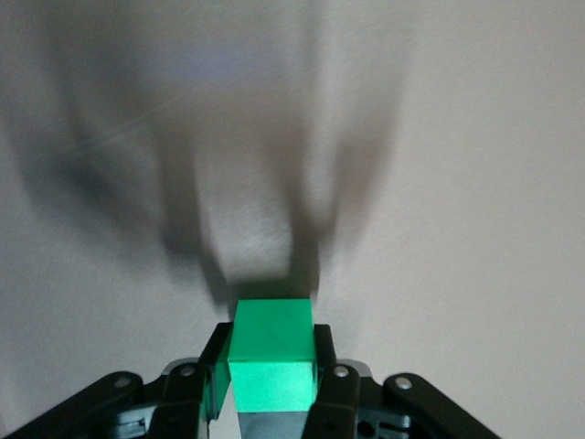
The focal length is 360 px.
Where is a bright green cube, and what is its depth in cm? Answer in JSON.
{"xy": [271, 358], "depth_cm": 13.1}
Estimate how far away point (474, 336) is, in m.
0.183
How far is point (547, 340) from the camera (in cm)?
19.1
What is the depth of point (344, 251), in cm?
15.1
